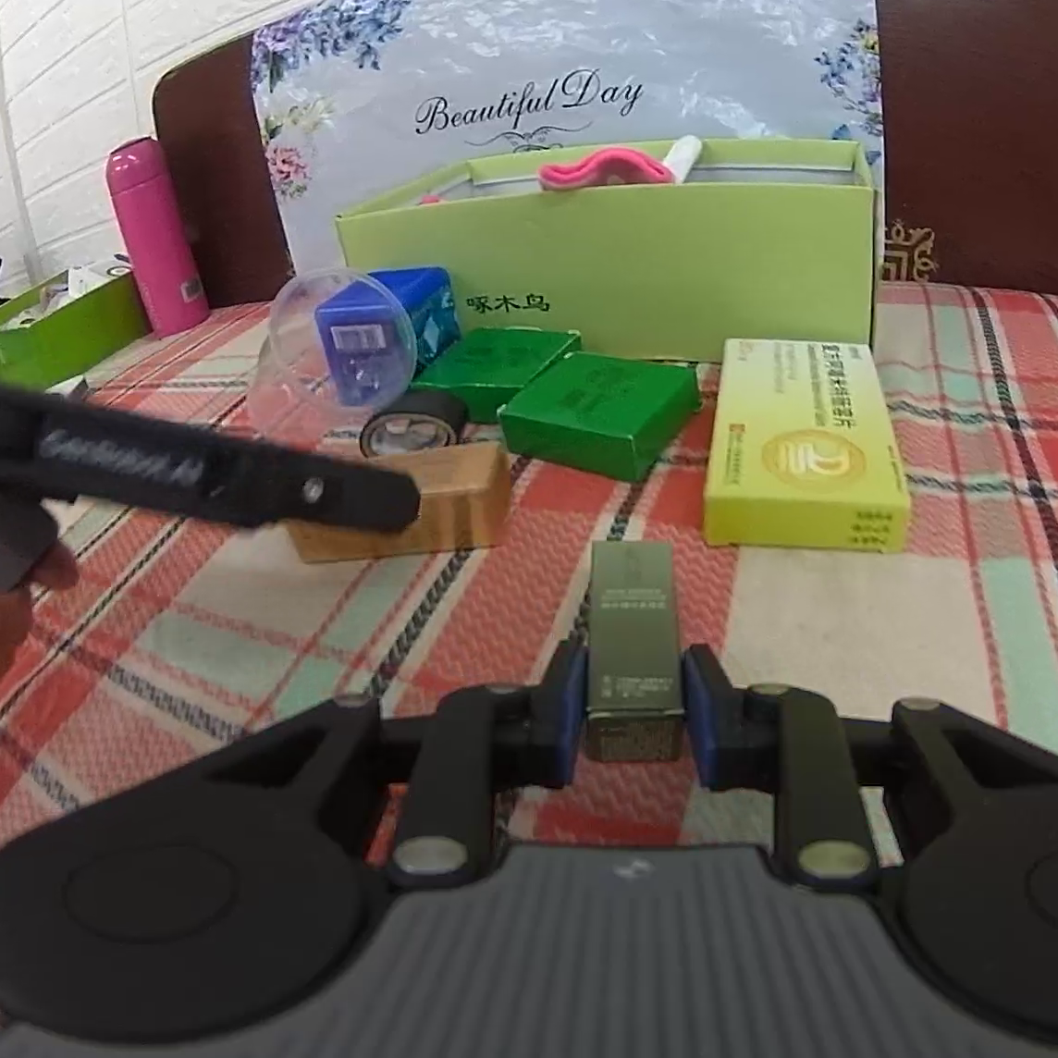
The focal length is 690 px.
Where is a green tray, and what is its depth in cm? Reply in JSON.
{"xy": [55, 349], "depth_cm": 45.7}
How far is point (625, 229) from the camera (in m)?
0.299
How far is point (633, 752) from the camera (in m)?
0.136
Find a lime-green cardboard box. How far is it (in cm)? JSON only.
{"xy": [765, 244], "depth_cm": 28.7}
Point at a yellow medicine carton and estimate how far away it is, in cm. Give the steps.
Pixel: (805, 461)
Endpoints: (712, 441), (896, 448)
Size in pixels = √((896 − 712)² + (448 − 441)²) = 184 px
True size ≈ 6.6 cm
Depth = focal length × true size / size in pixels = 690 × 6.6 / 184 = 24.8 cm
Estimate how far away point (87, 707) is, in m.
0.176
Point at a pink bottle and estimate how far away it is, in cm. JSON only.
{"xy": [138, 178], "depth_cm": 46.0}
